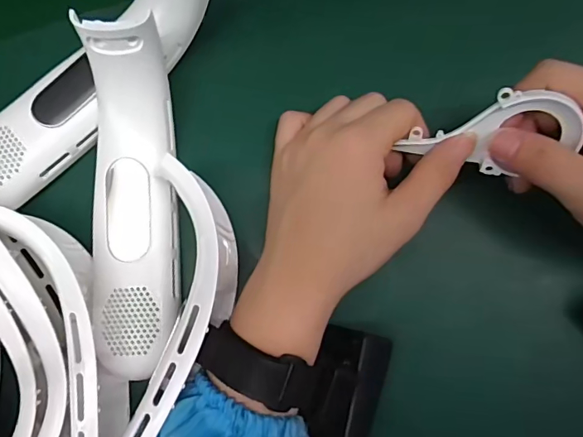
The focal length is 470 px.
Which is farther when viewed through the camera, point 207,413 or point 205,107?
point 205,107

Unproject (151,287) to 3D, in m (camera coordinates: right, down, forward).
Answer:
(-0.082, 0.041, 0.270)

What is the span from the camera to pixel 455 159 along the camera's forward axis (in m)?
0.245

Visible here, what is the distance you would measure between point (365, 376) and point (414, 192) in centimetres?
10.0

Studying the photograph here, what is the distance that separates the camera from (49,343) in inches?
9.59

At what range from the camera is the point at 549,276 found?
28.1 cm

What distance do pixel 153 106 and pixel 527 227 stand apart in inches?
8.98

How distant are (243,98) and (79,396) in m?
0.200

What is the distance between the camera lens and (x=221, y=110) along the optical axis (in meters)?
0.307

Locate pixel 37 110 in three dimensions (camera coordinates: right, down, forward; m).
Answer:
(-0.154, -0.065, 0.278)

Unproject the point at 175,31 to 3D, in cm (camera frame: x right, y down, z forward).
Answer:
(-6.8, -10.8, 27.3)

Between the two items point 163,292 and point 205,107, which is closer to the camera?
point 163,292

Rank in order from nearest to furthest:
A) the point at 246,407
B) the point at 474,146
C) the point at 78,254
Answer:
the point at 246,407 → the point at 474,146 → the point at 78,254

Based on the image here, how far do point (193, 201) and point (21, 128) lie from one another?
121mm

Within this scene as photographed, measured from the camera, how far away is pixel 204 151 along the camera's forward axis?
1.010 ft

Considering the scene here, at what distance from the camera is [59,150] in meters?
0.283

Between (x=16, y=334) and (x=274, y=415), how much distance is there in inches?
5.69

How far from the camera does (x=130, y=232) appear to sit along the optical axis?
270 millimetres

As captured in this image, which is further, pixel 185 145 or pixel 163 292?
pixel 185 145

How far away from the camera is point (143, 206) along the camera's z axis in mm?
272

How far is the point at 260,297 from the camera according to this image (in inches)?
9.45

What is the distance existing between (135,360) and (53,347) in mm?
44

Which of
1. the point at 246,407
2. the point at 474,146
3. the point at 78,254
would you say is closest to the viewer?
the point at 246,407
